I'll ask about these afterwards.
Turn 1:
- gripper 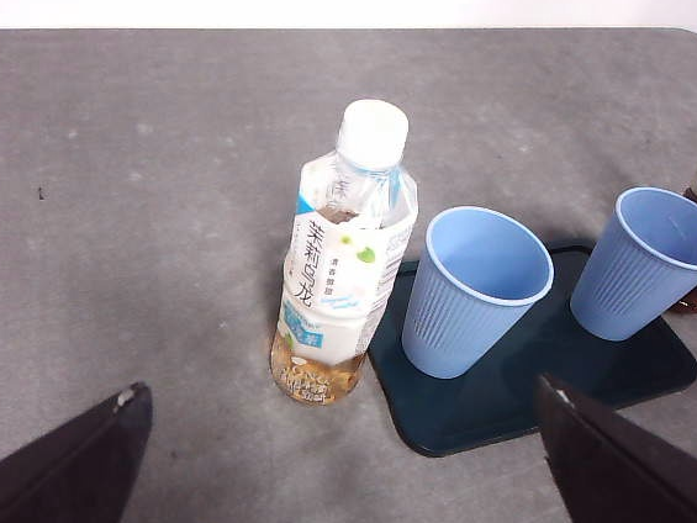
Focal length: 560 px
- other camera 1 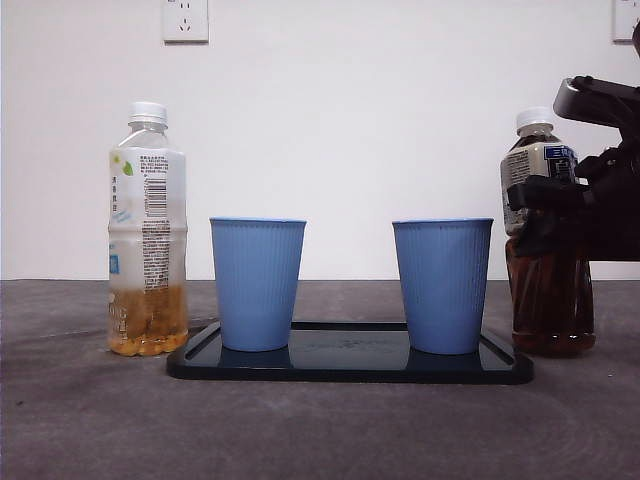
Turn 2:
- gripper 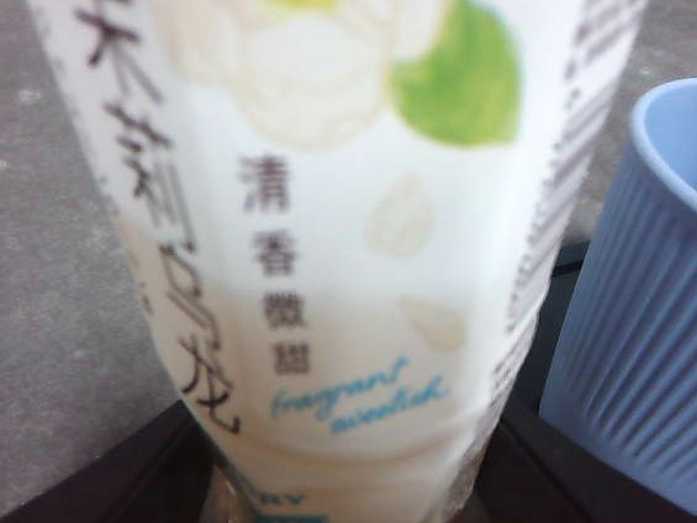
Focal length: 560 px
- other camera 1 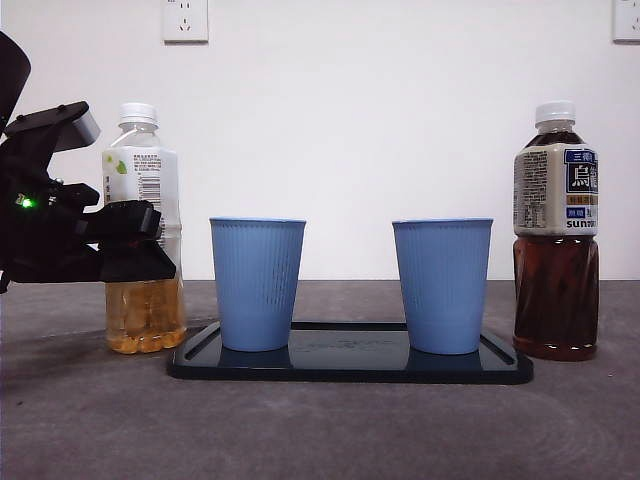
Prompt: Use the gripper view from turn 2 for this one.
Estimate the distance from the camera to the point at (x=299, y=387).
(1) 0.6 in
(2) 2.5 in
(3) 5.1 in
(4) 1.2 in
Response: 2

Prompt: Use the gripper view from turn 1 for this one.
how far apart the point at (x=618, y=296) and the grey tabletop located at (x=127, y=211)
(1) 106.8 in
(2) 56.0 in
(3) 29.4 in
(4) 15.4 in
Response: 4

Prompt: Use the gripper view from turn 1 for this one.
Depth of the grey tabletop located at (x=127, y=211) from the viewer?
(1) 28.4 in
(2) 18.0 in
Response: 2

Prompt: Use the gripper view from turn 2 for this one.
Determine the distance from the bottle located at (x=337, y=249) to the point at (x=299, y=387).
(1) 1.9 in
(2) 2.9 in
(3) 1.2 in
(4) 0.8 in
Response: 4

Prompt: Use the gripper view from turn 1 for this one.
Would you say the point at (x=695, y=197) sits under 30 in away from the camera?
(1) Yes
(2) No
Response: 1

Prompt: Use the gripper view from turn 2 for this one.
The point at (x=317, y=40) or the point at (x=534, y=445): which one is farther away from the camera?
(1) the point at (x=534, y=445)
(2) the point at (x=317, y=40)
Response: 1

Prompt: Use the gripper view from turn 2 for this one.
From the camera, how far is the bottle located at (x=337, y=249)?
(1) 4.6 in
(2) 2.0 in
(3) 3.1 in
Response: 2

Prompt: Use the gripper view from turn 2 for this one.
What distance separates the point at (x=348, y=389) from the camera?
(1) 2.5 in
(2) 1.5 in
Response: 1

